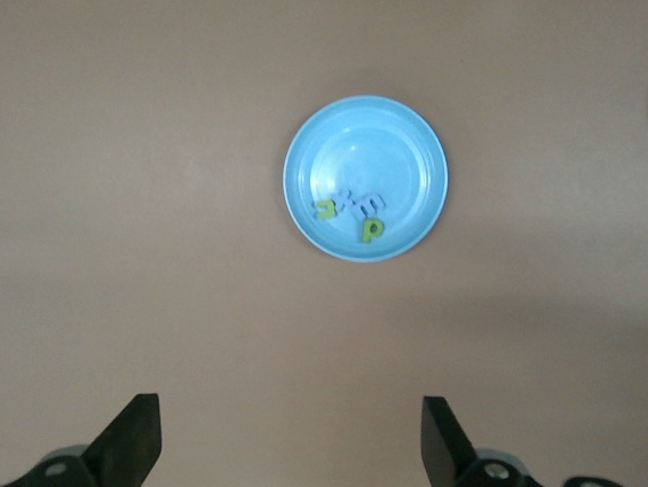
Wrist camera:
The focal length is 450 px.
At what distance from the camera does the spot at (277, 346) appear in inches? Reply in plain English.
I'd say 23.5 inches.

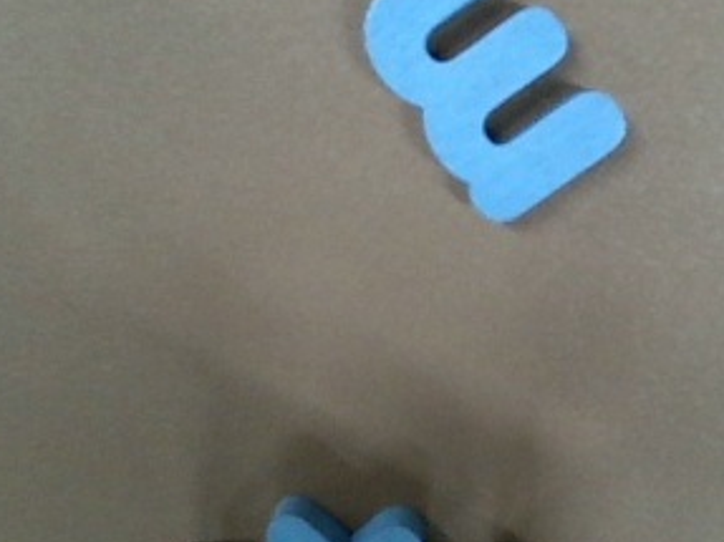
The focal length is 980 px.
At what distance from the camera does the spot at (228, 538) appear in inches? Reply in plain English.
I'd say 6.3 inches.

